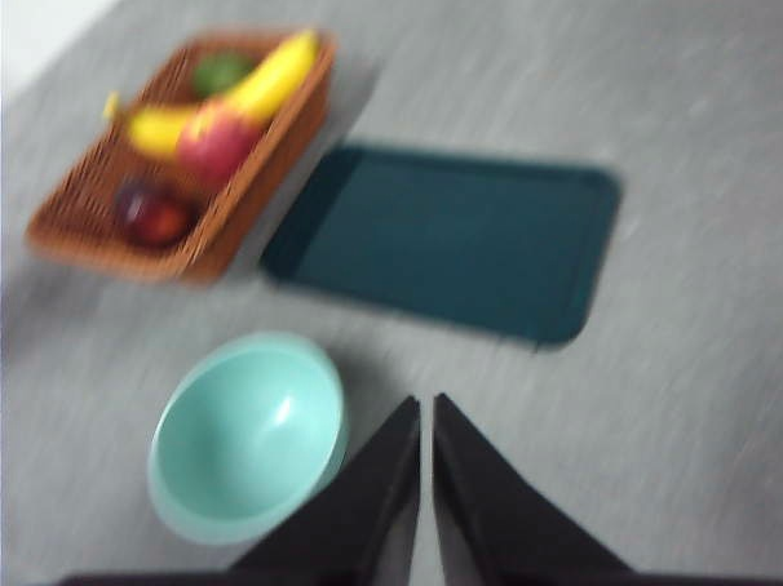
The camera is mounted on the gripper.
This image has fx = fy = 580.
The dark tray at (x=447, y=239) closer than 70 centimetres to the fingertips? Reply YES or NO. YES
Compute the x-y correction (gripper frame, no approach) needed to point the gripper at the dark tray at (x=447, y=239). right by 1.8 centimetres; down by 6.6 centimetres
